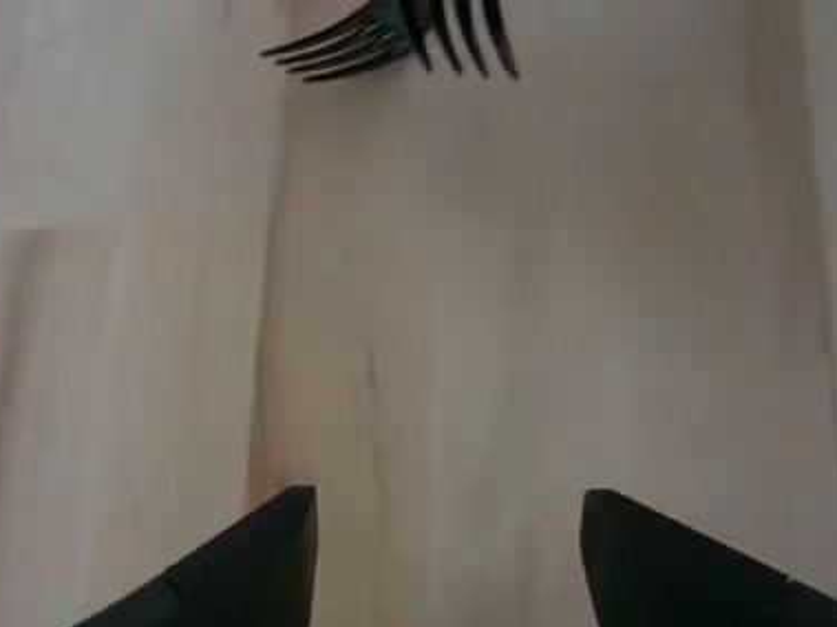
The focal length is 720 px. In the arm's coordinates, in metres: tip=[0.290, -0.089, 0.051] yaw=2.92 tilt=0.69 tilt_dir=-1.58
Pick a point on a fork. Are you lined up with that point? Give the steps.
Fork: at (363, 43)
Where the gripper would land if it went straight down: (485, 567)
Offset right in the picture ≈ -0.027 m
Offset up in the picture ≈ 0.146 m
Picture right, in the arm's axes = (cos(yaw), sin(yaw)) = (cos(2.92), sin(2.92)) = (-0.976, 0.220)
Picture up, in the arm's axes = (-sin(yaw), cos(yaw)) = (-0.220, -0.976)
Move = offset right · picture right + offset up · picture up = -0.027 · (-0.976, 0.220) + 0.146 · (-0.220, -0.976) = (-0.006, -0.148) m
New position = tip + move = (0.290, -0.089) + (-0.006, -0.148) = (0.284, -0.237) m
Length of the move = √((-0.006)² + (-0.148)²) = 0.148 m
Lined up (within 0.02 m)? 0.148 ≥ 0.02, so no
